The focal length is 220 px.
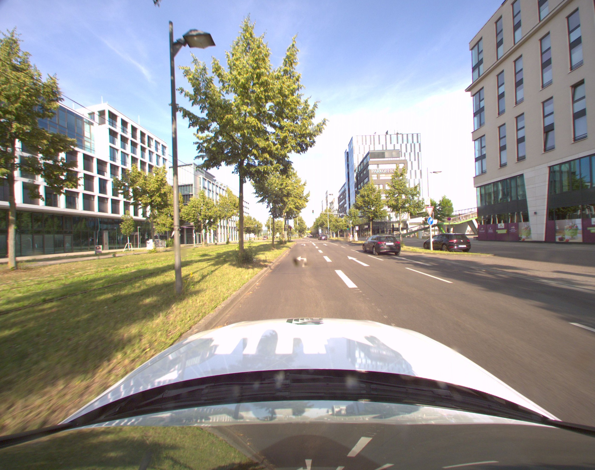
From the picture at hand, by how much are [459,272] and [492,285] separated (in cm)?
207

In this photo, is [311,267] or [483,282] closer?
[483,282]

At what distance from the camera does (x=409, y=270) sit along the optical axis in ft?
29.6

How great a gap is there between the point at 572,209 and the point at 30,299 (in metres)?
31.9

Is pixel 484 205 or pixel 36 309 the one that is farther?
pixel 484 205

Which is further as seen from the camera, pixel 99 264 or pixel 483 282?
pixel 99 264

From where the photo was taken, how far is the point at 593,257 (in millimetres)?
11774

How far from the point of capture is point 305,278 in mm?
7782

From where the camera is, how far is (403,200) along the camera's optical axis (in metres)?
19.9

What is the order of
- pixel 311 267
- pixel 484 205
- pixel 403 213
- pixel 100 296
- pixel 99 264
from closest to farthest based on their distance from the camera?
pixel 100 296
pixel 311 267
pixel 99 264
pixel 403 213
pixel 484 205

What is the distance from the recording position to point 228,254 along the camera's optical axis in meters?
17.5

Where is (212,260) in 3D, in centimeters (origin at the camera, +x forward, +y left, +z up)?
(1365, 544, -163)

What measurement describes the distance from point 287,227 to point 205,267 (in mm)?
29802

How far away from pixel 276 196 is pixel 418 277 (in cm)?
1366

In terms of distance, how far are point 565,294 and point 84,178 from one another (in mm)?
21356

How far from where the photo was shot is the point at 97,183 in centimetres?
4034

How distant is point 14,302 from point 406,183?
22.6 metres

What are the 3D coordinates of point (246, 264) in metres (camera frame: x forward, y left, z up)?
(10.07, 2.48, -1.38)

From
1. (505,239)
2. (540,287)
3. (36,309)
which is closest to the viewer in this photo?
(36,309)

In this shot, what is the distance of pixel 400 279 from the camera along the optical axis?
285 inches

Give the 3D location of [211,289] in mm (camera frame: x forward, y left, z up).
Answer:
(5790, 2335, -1419)

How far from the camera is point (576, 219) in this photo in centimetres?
1813

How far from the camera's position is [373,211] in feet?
97.1
